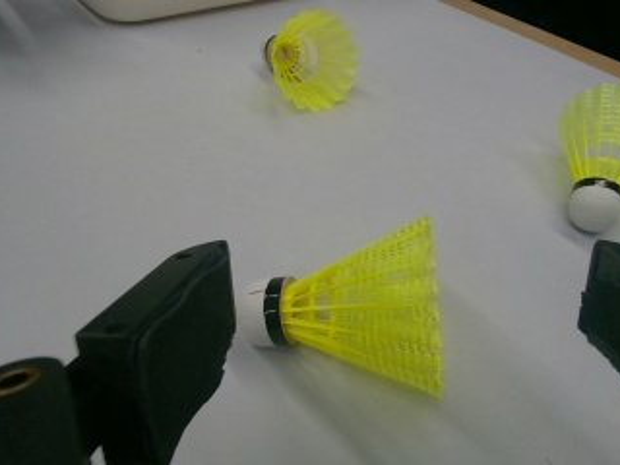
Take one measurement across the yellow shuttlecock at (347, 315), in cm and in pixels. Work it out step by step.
True size ≈ 5.9 cm
Edge pixels: (273, 324), (437, 305)
Apparent size = √((437 − 273)² + (324 − 305)²) = 165 px
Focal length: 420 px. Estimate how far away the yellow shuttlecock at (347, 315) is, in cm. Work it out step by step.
Distance from the camera = focal length × true size / apparent size = 420 × 5.9 / 165 = 15.0 cm
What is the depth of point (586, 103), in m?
0.244
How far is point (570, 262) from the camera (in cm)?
21.7
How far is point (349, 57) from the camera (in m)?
0.298
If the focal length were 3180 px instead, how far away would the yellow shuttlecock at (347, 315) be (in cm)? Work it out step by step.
Distance from the camera = focal length × true size / apparent size = 3180 × 5.9 / 165 = 113.7 cm
